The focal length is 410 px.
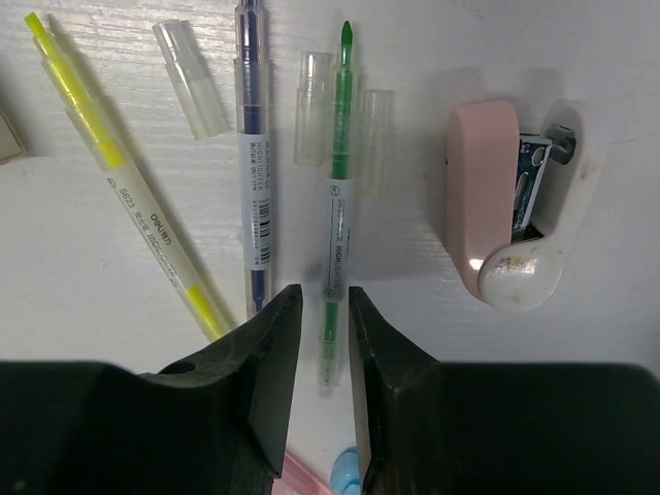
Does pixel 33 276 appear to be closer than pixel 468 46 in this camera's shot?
No

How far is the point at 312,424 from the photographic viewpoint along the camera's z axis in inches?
7.59

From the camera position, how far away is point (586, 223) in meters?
0.150

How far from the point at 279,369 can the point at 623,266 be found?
0.462 feet

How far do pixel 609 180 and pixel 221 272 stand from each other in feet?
0.478

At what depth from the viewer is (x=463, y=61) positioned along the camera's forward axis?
0.405ft

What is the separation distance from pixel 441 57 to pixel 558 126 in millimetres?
42

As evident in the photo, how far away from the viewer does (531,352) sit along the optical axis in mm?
177

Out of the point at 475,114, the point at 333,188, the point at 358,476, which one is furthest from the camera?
the point at 358,476

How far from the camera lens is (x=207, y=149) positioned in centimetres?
13.2

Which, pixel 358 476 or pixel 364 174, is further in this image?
pixel 358 476

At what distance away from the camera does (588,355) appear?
0.590 ft

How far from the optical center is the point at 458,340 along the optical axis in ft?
0.567

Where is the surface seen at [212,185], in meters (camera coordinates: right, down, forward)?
(-0.043, -0.020, 0.138)

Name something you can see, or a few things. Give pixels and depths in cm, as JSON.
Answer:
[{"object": "green pen", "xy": [338, 222], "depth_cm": 14.3}]

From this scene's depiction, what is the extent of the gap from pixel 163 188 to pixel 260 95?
0.153 feet

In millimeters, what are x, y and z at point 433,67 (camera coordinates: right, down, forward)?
(29, -55, 124)

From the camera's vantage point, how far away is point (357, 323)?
0.109m
